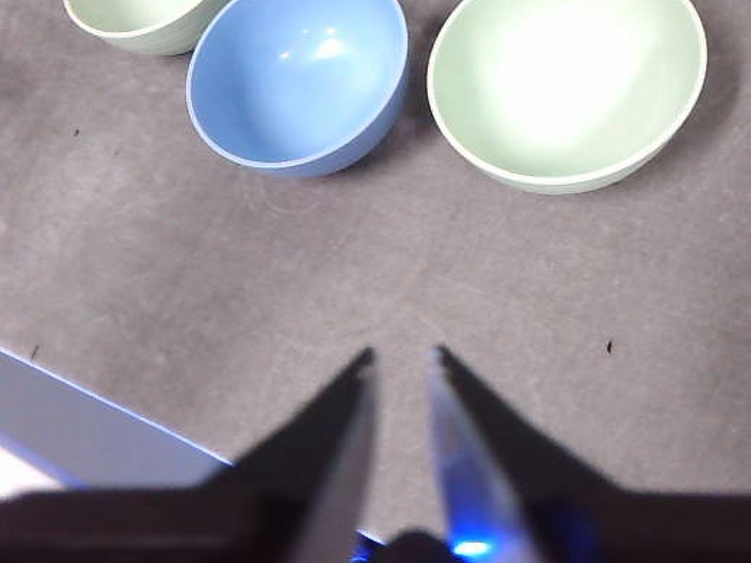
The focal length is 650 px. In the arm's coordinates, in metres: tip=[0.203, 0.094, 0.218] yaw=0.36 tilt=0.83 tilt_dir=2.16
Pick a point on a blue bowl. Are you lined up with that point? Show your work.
Blue bowl: at (300, 64)
Spot straight below the gripper: (503, 465)
Error right in the picture ≈ -0.118 m
Error up in the picture ≈ 0.251 m
Picture right, in the arm's axes = (cos(yaw), sin(yaw)) = (cos(0.36), sin(0.36)) = (0.936, 0.352)
Picture up, in the arm's axes = (-sin(yaw), cos(yaw)) = (-0.352, 0.936)
Move = error right × picture right + error up × picture up = -0.118 × (0.936, 0.352) + 0.251 × (-0.352, 0.936) = (-0.199, 0.193) m
New position = tip + move = (0.203, 0.094) + (-0.199, 0.193) = (0.004, 0.287) m
Distance to move = √((-0.199)² + 0.193²) = 0.277 m
Lined up (within 0.02 m)? 0.277 ≥ 0.02, so no
